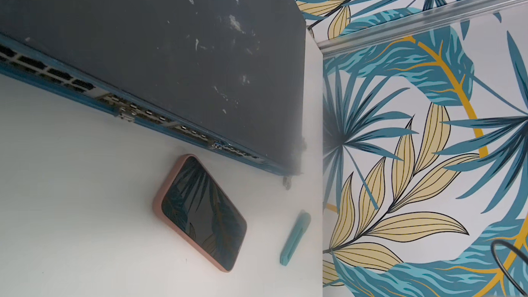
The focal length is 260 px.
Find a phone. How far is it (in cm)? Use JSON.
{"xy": [192, 204], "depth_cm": 28.2}
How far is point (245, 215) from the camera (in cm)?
39.0
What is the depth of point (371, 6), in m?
0.626
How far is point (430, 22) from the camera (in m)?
0.628
